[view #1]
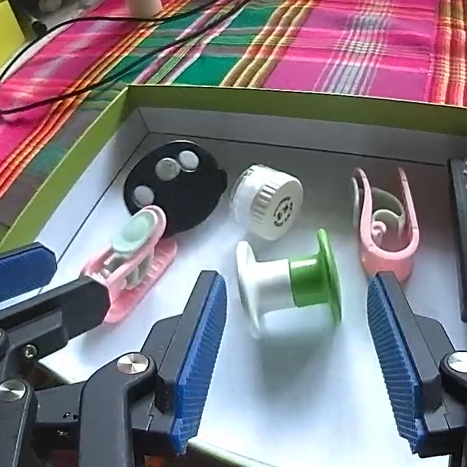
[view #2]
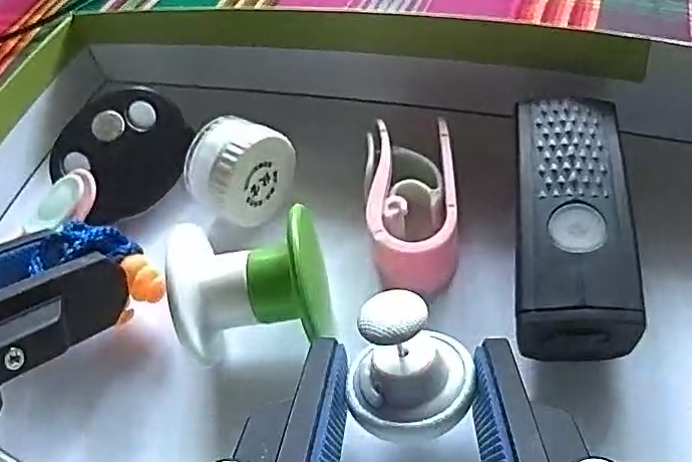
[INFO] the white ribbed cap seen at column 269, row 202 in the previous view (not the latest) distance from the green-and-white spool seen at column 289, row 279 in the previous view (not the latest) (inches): 1.3
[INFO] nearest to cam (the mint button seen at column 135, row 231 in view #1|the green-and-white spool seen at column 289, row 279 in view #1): green-and-white spool
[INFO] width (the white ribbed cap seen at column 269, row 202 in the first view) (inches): 1.2
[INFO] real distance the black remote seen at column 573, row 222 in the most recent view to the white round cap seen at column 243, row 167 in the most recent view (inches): 3.2
